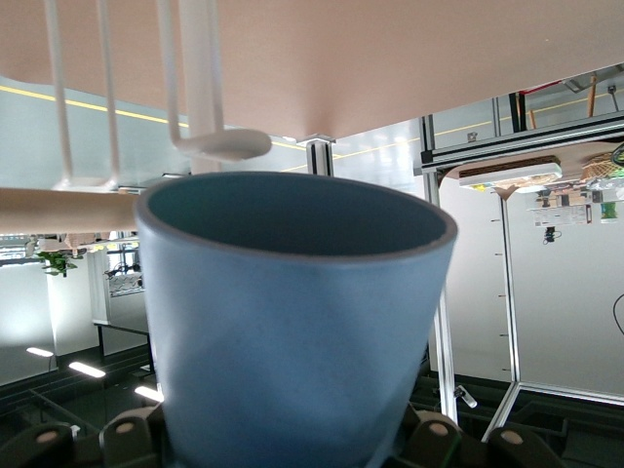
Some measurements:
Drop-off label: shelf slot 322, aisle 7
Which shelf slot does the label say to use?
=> The label says shelf slot 322.
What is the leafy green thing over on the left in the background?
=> It looks like a plant.
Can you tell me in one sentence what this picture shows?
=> An upside-down view of a workshop or lab-like room, with a blue cup held close to the camera by black gripper fingers near a white rack.
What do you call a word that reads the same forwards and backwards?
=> A palindrome.
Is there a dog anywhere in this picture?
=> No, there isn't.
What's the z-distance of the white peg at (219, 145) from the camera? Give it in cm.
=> around 10.9 centimeters
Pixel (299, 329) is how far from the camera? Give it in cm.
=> around 7.4 centimeters
